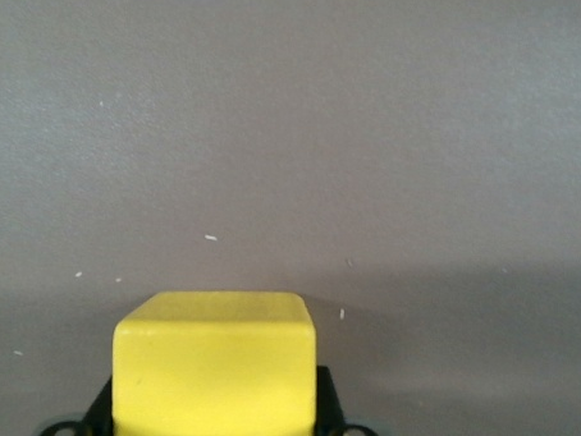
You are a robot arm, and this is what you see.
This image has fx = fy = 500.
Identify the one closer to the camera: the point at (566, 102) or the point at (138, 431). Closer: the point at (138, 431)
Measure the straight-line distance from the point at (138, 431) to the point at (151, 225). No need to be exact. Around 69 millimetres.
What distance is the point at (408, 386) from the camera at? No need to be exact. 166 millimetres, roughly.
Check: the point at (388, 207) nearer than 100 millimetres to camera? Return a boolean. False
